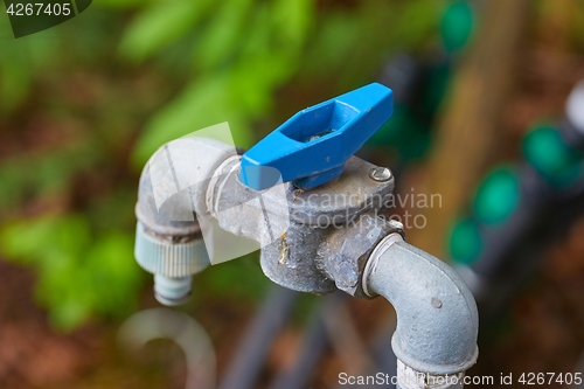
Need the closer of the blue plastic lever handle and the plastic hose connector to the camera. The blue plastic lever handle.
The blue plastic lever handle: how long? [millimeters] Around 75 millimetres.
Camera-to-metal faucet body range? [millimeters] Around 457 millimetres.
